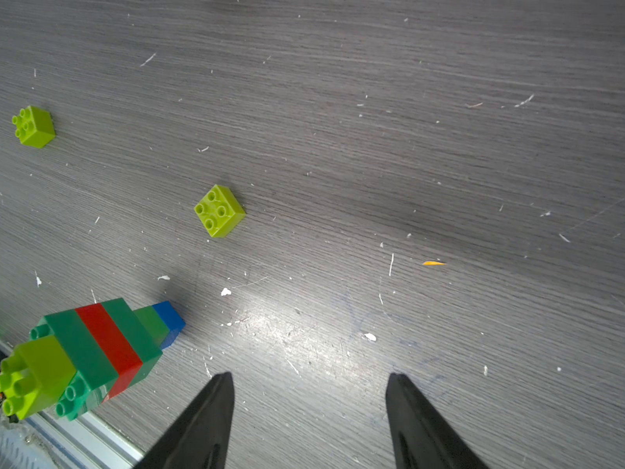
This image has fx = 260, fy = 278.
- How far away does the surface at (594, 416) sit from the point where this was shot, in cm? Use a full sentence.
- The estimated depth of the surface at (594, 416) from the camera is 16.4 cm.
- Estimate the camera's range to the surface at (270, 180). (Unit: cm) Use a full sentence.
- From the viewpoint of this photo, the surface at (270, 180) is 24.0 cm away.
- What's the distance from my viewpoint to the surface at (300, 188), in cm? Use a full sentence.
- From where the picture was taken, the surface at (300, 188) is about 23.1 cm away.
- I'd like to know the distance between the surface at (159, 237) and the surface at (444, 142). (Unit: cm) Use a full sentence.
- The distance from the surface at (159, 237) to the surface at (444, 142) is 28.4 cm.
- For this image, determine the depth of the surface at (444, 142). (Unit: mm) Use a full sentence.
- The depth of the surface at (444, 142) is 193 mm.
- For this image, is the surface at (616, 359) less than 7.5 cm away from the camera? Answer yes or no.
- No.
